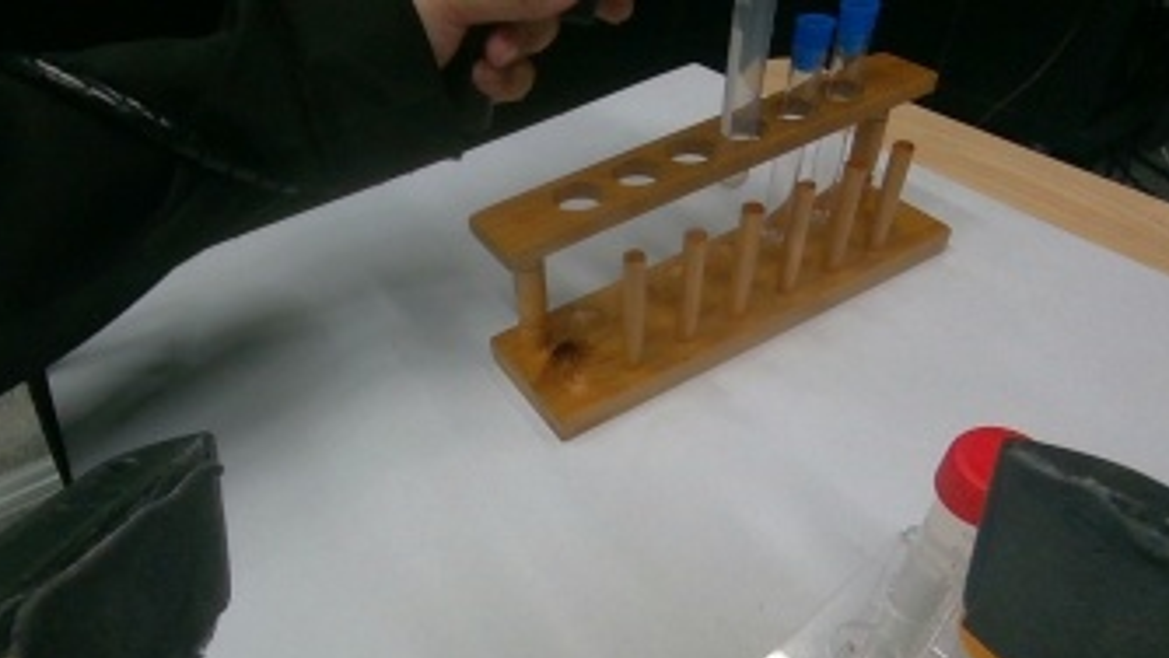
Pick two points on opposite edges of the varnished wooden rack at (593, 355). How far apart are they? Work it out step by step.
Physical span ≈ 20.8 cm
Edge pixels: (494, 336), (908, 164)
Apparent span = √((908 - 494)² + (336 - 164)²) = 448 px
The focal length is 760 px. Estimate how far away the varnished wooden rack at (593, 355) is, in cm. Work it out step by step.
Distance from the camera = focal length × physical span / apparent span = 760 × 20.8 / 448 = 35.3 cm
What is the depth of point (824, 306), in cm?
37.7
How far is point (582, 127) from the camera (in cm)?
54.5
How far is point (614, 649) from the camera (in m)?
0.271
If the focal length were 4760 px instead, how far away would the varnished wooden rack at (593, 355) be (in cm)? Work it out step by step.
Distance from the camera = focal length × physical span / apparent span = 4760 × 20.8 / 448 = 221.0 cm
